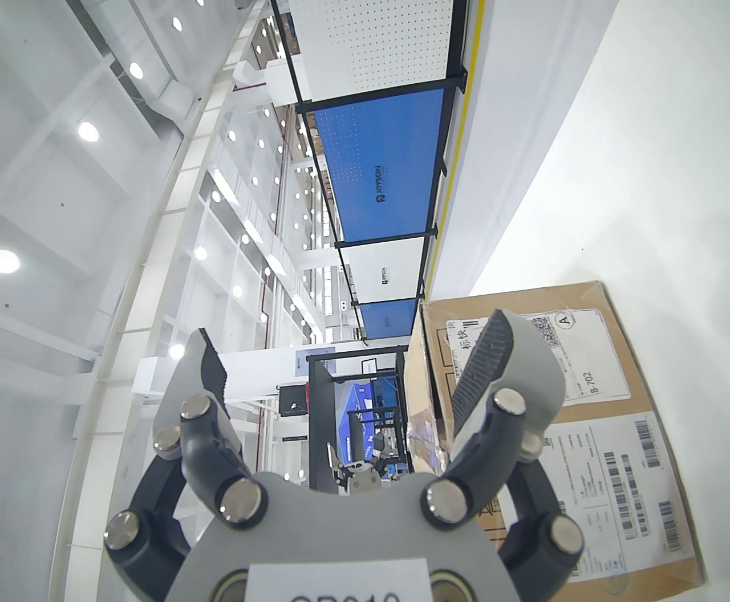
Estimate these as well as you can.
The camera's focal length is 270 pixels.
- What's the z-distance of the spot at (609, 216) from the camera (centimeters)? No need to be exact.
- 21 cm.
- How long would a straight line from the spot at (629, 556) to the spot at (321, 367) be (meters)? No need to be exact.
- 1.02 m.
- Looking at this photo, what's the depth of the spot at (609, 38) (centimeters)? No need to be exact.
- 18 cm.
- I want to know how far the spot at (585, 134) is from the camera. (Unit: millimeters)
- 222 mm.
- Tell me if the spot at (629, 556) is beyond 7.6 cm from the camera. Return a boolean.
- True
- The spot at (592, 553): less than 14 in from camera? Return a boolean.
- True
